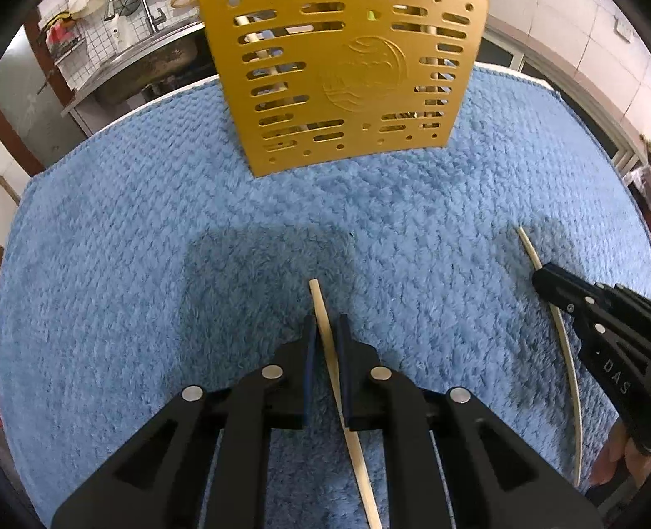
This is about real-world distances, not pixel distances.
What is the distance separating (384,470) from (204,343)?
0.369ft

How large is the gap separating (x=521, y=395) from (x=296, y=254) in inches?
6.14

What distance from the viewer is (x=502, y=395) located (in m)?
0.102

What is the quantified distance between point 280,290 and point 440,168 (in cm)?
13.6

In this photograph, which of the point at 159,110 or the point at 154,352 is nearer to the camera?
the point at 154,352

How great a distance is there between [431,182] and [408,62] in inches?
3.18

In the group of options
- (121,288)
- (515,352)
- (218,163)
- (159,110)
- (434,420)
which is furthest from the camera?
(159,110)

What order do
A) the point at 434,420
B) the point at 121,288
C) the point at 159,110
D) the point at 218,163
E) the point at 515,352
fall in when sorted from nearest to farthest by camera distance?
the point at 434,420, the point at 515,352, the point at 121,288, the point at 218,163, the point at 159,110

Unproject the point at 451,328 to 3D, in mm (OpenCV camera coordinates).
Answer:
(65, 33, 119)

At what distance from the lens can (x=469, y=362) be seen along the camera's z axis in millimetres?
112

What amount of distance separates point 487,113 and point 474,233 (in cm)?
16.5

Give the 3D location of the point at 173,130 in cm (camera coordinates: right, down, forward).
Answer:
(-14.8, -13.0, 19.3)

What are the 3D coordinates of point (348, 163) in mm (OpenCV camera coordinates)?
(16, -68, 163)

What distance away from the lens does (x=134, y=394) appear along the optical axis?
107 mm

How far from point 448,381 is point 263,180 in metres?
0.162

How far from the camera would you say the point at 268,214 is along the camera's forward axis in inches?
5.86

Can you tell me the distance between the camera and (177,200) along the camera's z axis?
15.8 cm

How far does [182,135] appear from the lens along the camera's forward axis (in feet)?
0.616

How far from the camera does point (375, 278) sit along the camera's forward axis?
132 millimetres

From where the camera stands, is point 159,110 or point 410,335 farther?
point 159,110

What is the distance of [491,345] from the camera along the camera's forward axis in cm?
11.4

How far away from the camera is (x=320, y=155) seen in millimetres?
156

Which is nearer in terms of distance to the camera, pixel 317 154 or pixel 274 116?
pixel 274 116
